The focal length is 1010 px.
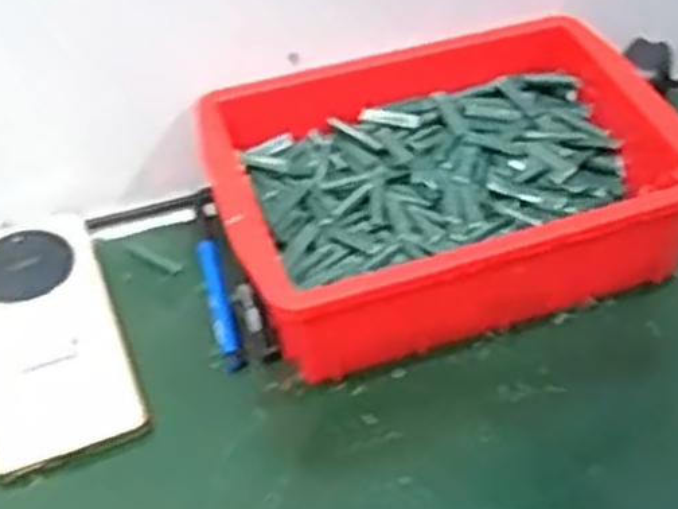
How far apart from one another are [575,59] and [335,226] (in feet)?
0.60

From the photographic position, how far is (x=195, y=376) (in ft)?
1.76

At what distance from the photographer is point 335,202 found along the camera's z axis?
593 millimetres

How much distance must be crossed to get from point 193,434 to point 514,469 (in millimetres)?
159

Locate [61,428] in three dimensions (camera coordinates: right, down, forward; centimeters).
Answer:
(-13.6, 8.6, 50.5)

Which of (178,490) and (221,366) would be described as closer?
(178,490)

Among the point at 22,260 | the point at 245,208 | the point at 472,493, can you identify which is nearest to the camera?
the point at 472,493

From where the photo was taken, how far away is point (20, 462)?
0.49 m

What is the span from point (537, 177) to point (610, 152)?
48 millimetres

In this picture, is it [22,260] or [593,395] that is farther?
[22,260]

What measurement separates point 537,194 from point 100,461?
11.20 inches

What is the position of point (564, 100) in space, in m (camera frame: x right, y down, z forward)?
(0.141, -0.096, 0.624)

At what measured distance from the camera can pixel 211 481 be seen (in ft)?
1.59

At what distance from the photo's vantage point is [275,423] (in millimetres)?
508

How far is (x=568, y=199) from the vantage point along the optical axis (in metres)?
0.58

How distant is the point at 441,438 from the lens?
0.49m

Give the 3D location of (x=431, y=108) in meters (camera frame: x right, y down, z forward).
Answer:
(0.057, -0.089, 0.618)

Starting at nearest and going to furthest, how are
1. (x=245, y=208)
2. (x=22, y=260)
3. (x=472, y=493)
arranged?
(x=472, y=493), (x=245, y=208), (x=22, y=260)

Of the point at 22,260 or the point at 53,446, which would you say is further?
the point at 22,260

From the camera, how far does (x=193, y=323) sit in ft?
1.84

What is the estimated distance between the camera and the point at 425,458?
0.48 meters

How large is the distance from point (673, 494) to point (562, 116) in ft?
0.83

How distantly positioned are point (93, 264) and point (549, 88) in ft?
0.97
